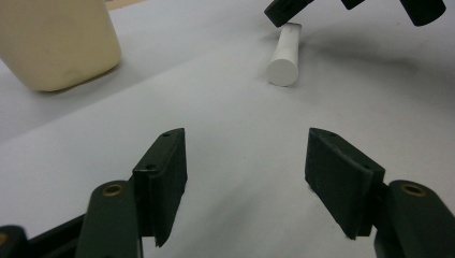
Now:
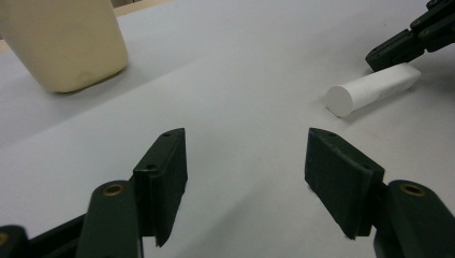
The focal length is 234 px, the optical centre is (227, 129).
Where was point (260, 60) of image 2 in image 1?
[262, 59]
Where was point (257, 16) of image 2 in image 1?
[258, 12]
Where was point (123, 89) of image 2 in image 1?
[115, 89]
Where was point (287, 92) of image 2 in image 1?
[291, 94]
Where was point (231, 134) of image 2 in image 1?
[232, 140]
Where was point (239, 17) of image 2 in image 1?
[240, 13]
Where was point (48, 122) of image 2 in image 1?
[31, 124]
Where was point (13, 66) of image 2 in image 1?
out of view
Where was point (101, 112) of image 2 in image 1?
[90, 113]
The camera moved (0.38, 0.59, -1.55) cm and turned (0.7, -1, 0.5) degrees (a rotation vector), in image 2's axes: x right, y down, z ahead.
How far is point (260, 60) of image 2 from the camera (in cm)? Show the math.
In image 1: (262, 59)
Lens distortion: small
Corrected for the turn = (262, 59) rotated by (-0.7, 1, -0.5) degrees = (265, 62)
Shift in x = 265 − 260 = 5 px, too small to triangulate
Depth ≈ 26.0 cm
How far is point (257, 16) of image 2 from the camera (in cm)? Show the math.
In image 1: (258, 12)
Lens distortion: small
Corrected for the turn = (258, 12) rotated by (-0.7, 1, -0.5) degrees = (261, 15)
Shift in x = 261 − 257 = 4 px, too small to triangulate
Depth ≈ 34.4 cm
